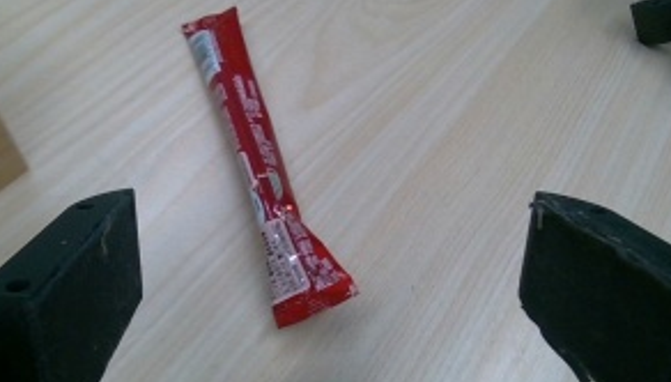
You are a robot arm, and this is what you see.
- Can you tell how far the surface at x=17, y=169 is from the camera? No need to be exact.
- 17 cm.
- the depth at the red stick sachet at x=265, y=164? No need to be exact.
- About 18 cm from the camera.
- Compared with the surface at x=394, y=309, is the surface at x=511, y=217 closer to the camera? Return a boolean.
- False
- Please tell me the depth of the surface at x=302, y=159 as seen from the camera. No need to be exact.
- 20 cm.
